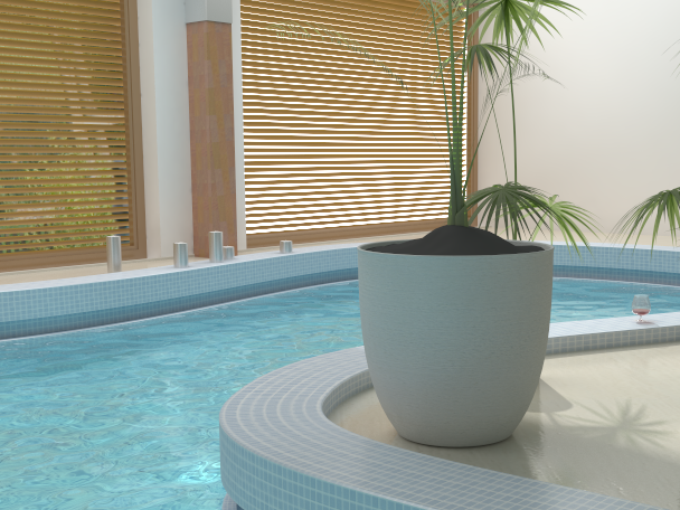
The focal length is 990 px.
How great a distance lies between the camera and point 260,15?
10.7 metres

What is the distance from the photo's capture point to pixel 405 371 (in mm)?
3127

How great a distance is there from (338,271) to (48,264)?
267 cm

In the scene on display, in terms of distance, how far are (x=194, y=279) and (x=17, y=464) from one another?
3.97 meters

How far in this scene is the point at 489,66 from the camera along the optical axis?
387 cm

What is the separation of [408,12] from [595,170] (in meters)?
3.04

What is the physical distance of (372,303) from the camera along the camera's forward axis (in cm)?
319

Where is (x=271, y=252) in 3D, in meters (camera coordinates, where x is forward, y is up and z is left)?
(9.21, 0.02, 0.63)

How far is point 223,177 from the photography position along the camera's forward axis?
31.2ft

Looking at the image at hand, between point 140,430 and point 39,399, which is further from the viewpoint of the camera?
point 39,399

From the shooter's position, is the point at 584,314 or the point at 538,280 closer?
the point at 538,280

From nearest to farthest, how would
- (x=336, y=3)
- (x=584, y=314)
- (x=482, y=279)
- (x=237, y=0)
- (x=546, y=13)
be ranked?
1. (x=482, y=279)
2. (x=584, y=314)
3. (x=237, y=0)
4. (x=336, y=3)
5. (x=546, y=13)

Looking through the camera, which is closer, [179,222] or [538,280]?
[538,280]

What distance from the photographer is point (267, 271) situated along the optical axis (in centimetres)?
872

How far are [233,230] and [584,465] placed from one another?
693 cm

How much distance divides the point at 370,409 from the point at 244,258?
502 centimetres

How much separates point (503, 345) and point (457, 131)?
73 cm

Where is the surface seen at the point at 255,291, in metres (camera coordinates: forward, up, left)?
(8.74, -0.32, 0.74)

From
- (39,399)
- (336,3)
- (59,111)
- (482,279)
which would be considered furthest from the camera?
(336,3)

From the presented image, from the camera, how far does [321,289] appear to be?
9.15 metres

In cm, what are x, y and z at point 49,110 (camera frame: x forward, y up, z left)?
(904, 128, 258)

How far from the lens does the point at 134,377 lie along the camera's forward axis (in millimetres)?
5548

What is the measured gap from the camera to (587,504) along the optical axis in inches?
95.6
